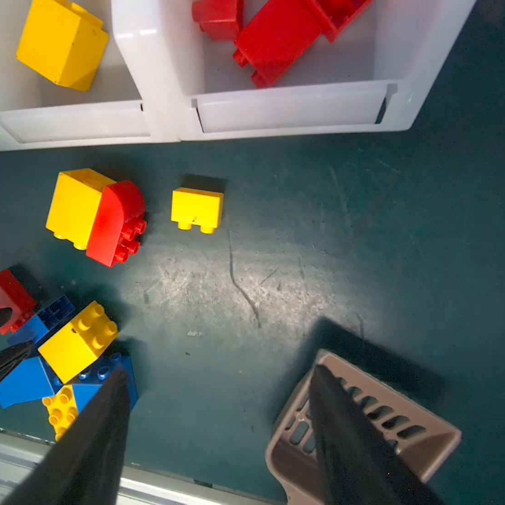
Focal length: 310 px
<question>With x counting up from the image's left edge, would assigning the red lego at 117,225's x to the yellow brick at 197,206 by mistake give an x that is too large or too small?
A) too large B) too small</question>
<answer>B) too small</answer>
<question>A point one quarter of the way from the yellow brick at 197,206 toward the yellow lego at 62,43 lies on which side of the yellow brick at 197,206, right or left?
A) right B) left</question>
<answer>B) left</answer>
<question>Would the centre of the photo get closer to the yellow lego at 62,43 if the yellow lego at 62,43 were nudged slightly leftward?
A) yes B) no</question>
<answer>B) no</answer>
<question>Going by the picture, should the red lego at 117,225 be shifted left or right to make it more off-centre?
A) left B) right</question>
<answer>A) left</answer>
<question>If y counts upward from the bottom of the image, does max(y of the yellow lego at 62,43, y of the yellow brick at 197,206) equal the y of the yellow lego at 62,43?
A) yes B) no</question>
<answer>A) yes</answer>
